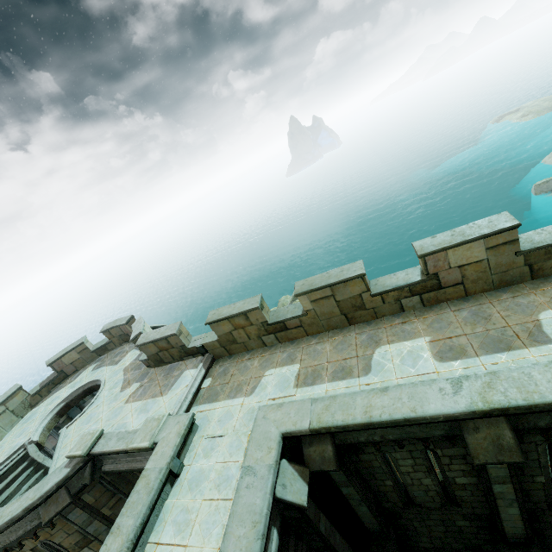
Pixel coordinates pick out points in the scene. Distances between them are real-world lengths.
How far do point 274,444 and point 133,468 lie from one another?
239 inches

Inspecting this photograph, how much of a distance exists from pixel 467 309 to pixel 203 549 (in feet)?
27.7

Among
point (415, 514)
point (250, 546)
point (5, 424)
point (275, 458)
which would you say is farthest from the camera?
point (5, 424)

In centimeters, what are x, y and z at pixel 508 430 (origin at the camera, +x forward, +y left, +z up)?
(479, -403, -268)

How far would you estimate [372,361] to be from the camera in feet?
24.9

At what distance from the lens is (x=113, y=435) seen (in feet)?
31.1

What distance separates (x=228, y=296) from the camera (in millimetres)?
79438

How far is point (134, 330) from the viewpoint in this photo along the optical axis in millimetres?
13703

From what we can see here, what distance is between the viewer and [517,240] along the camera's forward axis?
6930mm

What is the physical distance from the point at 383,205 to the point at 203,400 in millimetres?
78568

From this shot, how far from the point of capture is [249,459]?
6.17 metres

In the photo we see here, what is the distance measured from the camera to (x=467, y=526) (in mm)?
7449

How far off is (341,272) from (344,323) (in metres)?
1.85

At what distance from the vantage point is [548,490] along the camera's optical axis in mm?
6121

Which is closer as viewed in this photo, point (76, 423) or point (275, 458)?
point (275, 458)

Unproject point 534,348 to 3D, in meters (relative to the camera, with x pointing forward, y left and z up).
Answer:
(5.88, -5.50, -1.55)

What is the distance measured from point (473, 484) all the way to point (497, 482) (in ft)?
4.00

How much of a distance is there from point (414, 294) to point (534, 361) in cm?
307

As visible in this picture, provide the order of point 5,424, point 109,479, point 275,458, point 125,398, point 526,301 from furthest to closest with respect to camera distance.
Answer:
1. point 5,424
2. point 125,398
3. point 109,479
4. point 526,301
5. point 275,458

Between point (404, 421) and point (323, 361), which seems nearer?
point (404, 421)

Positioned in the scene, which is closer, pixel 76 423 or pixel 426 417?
pixel 426 417

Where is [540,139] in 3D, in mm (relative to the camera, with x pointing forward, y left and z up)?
(55938, -53578, 27707)

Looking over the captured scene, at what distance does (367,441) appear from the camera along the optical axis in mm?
6078
